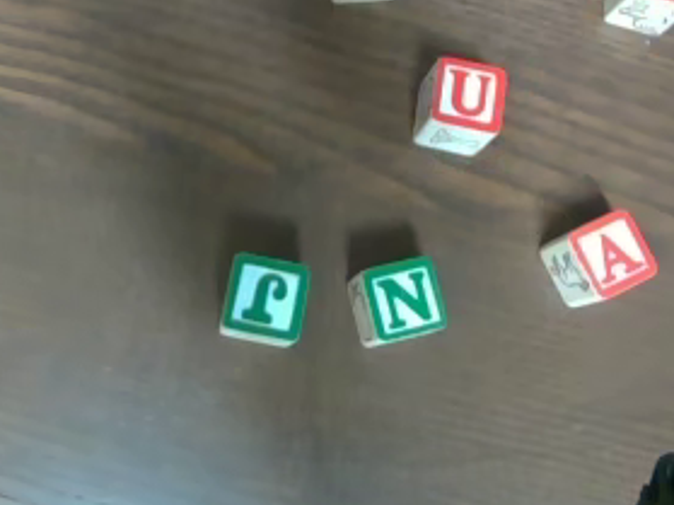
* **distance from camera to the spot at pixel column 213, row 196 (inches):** 13.4
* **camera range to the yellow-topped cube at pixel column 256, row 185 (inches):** not in the image
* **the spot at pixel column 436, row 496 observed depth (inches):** 13.0
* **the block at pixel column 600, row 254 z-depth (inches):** 13.0
